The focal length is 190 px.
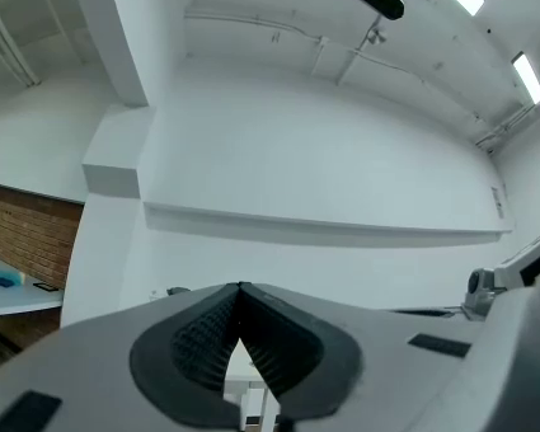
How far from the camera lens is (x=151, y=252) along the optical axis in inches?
43.51

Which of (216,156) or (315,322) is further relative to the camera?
(216,156)

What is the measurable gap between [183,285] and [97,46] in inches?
59.32

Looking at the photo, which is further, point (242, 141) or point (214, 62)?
point (214, 62)

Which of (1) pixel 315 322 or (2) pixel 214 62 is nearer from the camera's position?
(1) pixel 315 322

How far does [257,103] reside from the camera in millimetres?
1453

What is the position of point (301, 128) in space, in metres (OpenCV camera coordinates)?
(0.279, -0.707, 1.488)

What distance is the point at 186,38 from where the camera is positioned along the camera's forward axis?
1.241m

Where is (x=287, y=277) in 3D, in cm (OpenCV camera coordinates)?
(12.6, 42.0, 131.0)

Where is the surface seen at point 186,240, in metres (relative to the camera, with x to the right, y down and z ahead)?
(-0.545, 0.174, 1.185)

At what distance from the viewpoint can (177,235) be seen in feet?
3.862

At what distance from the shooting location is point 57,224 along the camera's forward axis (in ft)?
3.054

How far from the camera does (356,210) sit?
1401mm

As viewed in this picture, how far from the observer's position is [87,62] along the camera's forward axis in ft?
3.741

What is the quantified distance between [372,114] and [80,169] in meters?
2.748

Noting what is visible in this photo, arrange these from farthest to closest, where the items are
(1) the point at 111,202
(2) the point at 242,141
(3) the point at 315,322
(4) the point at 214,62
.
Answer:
(4) the point at 214,62 → (2) the point at 242,141 → (1) the point at 111,202 → (3) the point at 315,322

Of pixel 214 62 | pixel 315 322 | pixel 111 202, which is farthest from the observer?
pixel 214 62

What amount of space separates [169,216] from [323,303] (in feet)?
4.295

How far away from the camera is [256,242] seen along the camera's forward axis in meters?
1.312

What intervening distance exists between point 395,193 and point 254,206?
1.248 m

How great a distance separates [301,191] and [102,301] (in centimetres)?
142.5

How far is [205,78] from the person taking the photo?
1399 mm

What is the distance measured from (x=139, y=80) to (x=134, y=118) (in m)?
0.263
